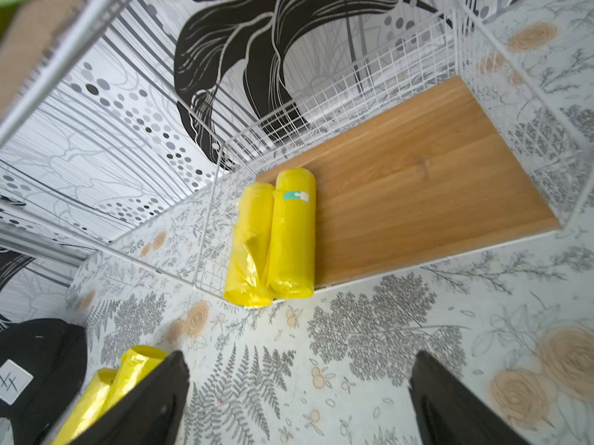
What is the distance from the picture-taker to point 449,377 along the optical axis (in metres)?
0.08

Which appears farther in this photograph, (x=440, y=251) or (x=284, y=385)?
(x=284, y=385)

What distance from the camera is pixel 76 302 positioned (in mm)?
566

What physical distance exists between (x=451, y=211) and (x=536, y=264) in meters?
0.07

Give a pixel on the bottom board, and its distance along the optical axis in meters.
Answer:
(428, 185), 0.238 meters

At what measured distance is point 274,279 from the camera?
0.755 feet

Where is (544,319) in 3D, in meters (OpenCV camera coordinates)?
(0.167, 0.061, 0.166)

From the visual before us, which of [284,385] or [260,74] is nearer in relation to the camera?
[284,385]

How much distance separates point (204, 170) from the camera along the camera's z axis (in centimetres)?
50.5

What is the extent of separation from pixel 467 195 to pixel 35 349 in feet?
2.19

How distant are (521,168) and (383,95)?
0.20 meters

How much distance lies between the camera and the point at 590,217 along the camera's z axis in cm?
17.6

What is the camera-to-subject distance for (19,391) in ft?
1.34

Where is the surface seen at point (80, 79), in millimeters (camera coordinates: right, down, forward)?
(-320, -196, 369)

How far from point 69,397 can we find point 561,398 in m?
0.60

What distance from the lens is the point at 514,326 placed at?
0.565 ft

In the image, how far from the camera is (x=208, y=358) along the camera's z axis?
0.982 feet

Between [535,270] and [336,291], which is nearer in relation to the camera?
[535,270]
